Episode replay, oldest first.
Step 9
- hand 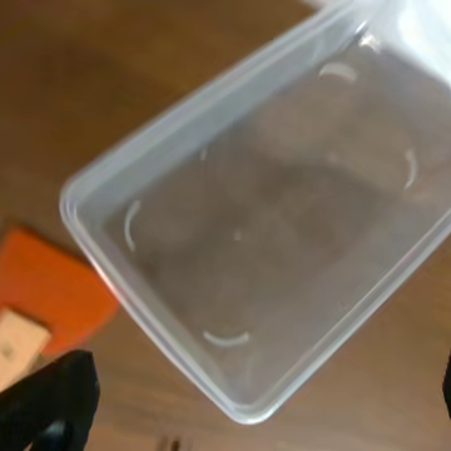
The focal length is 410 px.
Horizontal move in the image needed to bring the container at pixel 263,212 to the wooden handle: left.
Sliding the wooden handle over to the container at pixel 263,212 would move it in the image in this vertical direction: up.
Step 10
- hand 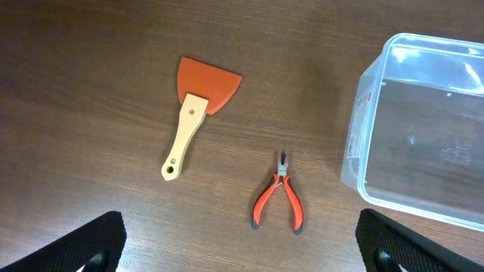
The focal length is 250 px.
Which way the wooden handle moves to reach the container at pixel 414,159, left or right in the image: right.
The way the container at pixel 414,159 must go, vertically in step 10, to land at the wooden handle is up.
